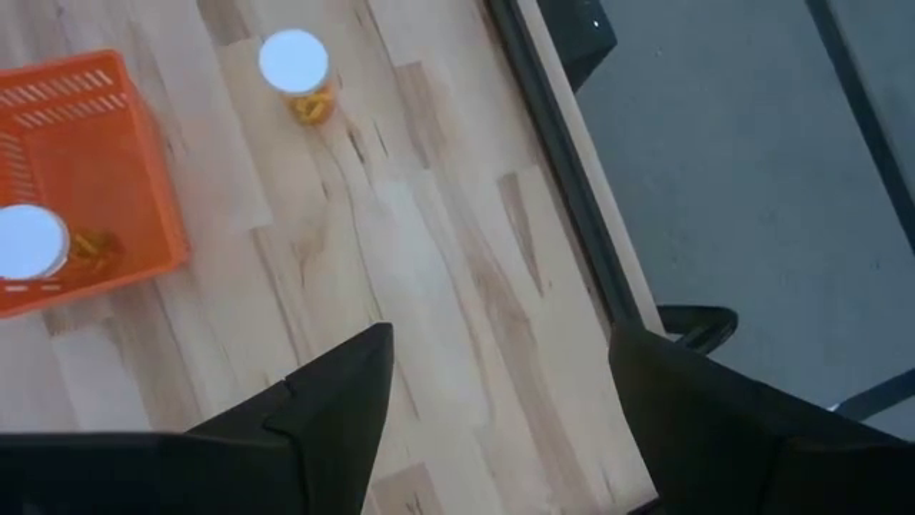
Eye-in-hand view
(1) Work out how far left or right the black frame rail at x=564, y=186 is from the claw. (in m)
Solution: right 0.076m
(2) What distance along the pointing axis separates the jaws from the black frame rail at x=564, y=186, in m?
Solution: 0.288m
